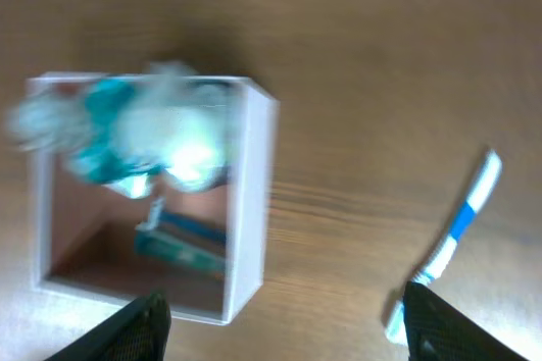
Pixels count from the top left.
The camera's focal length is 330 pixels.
From the wrist camera view, is the toothbrush on the gripper's left side?
a) No
b) Yes
a) No
how much further does the gripper need to advance to be level with the toothbrush
a) 190 millimeters
b) 412 millimeters
a) 190 millimeters
